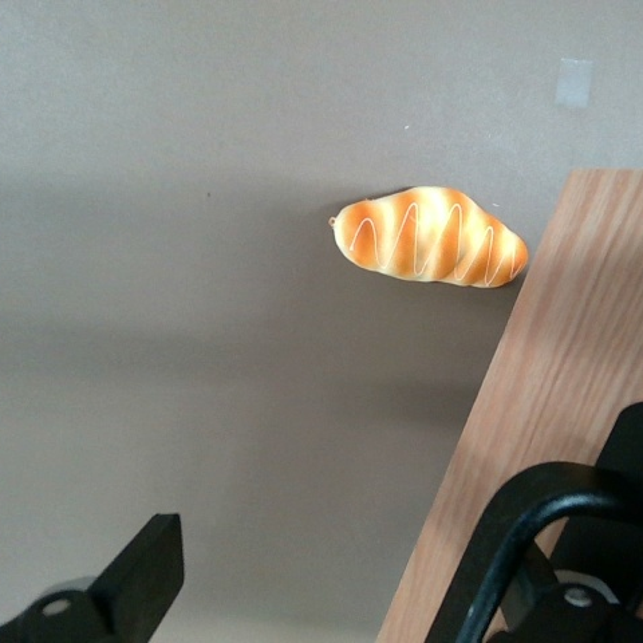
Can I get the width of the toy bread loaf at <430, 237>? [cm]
6.1 centimeters
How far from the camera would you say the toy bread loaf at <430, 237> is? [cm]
32.6 centimeters
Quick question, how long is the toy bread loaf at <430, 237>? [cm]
13.4 centimeters
